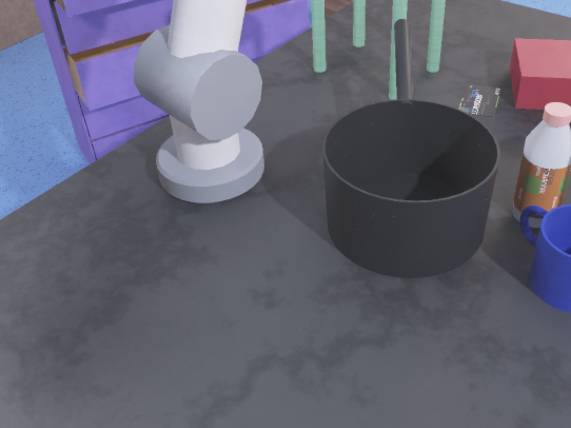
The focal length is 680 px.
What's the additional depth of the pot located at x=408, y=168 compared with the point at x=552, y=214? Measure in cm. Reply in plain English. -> Just about 17.5 cm.
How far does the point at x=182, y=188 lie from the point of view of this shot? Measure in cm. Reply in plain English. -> 88.0 cm or so.
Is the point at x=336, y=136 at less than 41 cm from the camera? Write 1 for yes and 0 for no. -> 0
